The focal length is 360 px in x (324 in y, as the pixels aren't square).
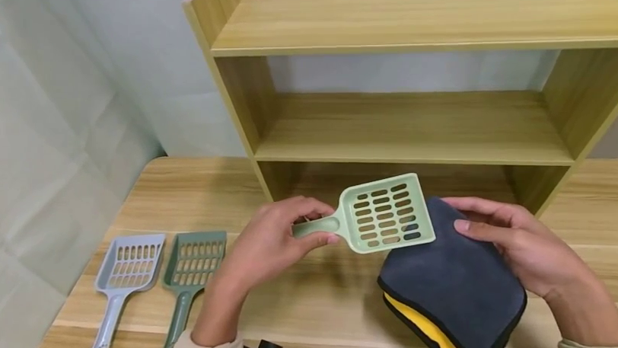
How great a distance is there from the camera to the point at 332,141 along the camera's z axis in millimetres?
484

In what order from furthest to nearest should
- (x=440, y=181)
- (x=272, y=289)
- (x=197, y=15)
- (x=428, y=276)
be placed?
(x=440, y=181), (x=272, y=289), (x=428, y=276), (x=197, y=15)

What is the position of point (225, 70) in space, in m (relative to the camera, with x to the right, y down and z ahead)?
(-0.089, -0.123, 0.388)

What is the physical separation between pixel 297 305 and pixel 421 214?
0.786 feet

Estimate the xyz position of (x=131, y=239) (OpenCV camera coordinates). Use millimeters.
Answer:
(-288, 118, 602)

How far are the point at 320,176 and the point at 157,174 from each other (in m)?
0.326

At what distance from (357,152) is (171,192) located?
0.402 meters

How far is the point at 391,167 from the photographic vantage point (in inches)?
25.59

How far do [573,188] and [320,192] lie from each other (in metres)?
0.427

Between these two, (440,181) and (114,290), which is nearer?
(114,290)

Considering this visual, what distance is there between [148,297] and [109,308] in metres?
0.050

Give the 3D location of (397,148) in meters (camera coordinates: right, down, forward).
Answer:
(0.117, -0.038, 0.467)

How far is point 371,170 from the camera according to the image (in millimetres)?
654

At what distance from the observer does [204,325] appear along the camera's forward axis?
0.358m

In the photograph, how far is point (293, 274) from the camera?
541 millimetres

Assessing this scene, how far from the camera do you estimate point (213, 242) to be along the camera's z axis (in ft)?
1.953

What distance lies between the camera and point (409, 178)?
0.410 metres

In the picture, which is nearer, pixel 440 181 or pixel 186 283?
pixel 186 283

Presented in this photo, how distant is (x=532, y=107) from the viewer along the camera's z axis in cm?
48.7

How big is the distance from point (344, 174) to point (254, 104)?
0.239 m

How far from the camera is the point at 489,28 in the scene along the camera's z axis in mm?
341

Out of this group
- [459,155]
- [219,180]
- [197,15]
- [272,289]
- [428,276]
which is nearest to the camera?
[197,15]

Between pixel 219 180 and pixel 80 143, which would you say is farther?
pixel 219 180
